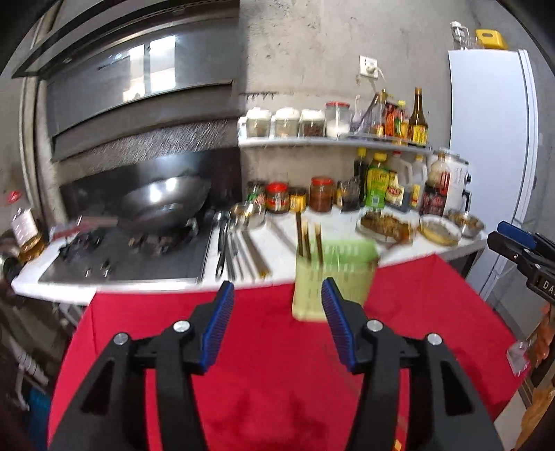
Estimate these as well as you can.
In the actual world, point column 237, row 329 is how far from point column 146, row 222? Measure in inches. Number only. 12.9
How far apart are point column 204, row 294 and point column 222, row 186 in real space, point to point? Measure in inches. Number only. 18.6
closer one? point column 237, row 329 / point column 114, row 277 point column 237, row 329
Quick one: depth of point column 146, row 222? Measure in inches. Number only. 17.8
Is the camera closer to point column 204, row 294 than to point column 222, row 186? Yes.
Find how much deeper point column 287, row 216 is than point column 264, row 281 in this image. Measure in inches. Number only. 12.6
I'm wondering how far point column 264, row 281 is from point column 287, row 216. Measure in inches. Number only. 14.6
